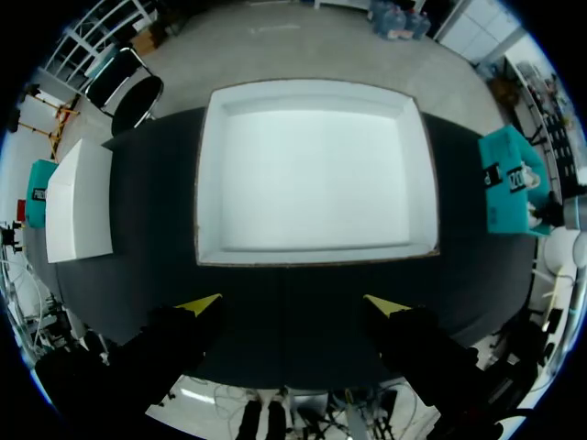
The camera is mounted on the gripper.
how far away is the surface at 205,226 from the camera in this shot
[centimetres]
27.4 cm
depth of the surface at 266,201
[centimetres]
34.9 cm
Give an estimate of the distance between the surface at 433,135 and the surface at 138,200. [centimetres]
73.5 cm
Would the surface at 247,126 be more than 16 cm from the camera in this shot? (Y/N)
Y
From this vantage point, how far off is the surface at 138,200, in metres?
0.351 m
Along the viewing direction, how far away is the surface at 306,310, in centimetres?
35.0 cm
